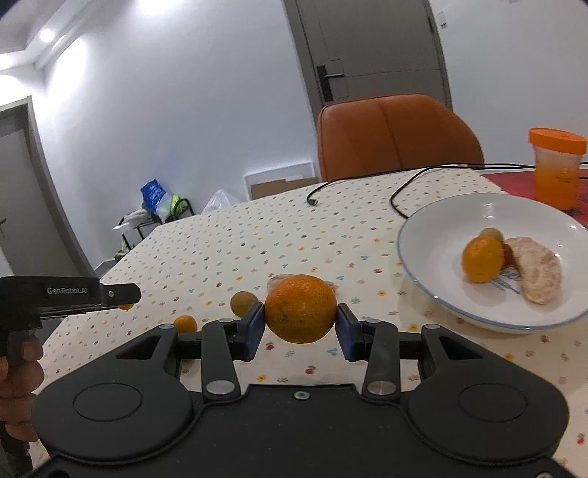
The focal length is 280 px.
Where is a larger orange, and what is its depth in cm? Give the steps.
Position in the image: (301, 306)
Edges: (265, 309), (336, 309)
Size in pixels = 336 - 265 = 71 px
Actual size ≈ 3.4 cm
Depth = focal length · actual size / size in pixels = 280 · 3.4 / 71 = 13.4 cm
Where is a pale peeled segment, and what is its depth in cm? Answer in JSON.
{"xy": [537, 264], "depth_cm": 17.0}
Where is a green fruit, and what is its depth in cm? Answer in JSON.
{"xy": [241, 301], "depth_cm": 24.0}
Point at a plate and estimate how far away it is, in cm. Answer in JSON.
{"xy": [433, 238], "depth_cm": 25.2}
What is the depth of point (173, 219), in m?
1.793
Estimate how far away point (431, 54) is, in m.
1.244
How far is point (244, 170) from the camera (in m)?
1.743
